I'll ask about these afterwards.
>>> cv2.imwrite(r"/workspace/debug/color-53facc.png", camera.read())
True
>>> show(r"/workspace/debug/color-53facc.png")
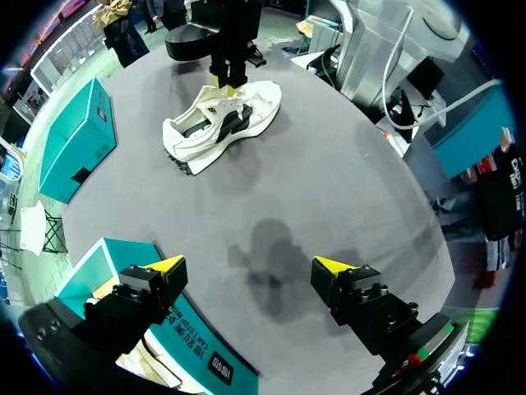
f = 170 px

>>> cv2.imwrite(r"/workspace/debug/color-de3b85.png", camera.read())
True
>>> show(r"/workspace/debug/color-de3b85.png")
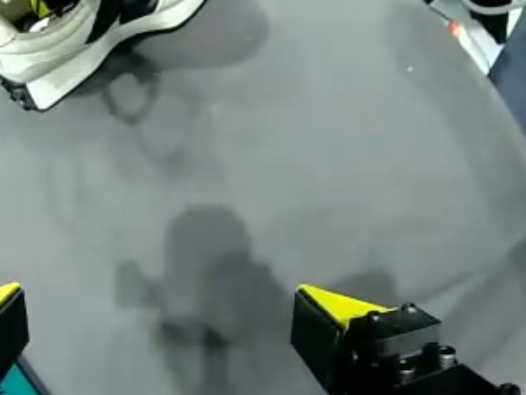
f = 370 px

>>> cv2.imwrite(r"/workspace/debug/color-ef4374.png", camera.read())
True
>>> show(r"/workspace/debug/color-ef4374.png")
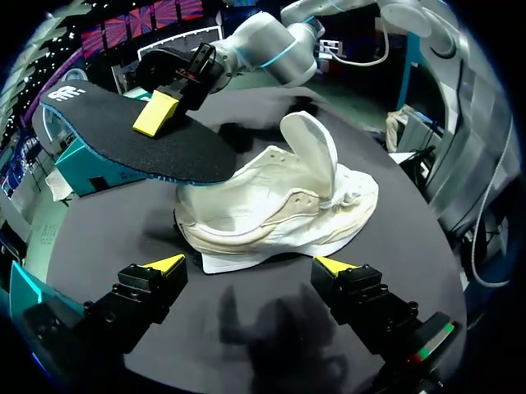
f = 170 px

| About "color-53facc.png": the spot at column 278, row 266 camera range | 29.3 cm. |
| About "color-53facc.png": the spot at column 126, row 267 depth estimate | 17.8 cm. |
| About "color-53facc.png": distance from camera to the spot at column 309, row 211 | 32.0 cm. |
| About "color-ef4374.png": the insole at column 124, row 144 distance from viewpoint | 9.4 cm. |
